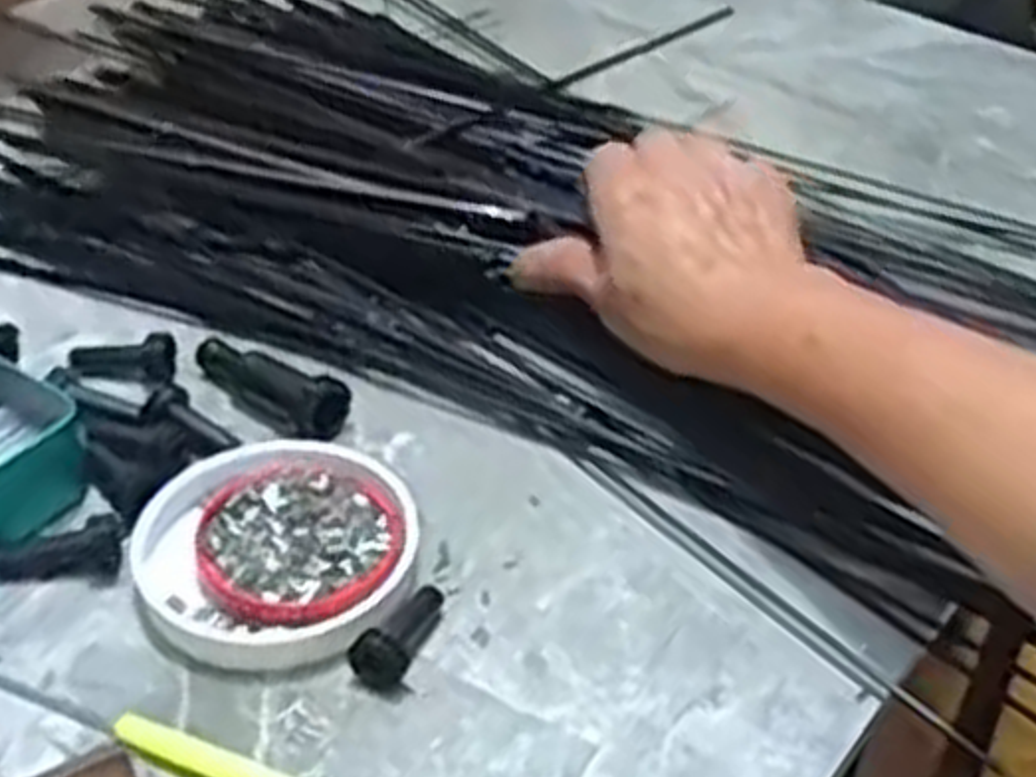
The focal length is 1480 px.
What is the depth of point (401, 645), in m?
0.46
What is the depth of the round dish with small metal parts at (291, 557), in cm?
48.9
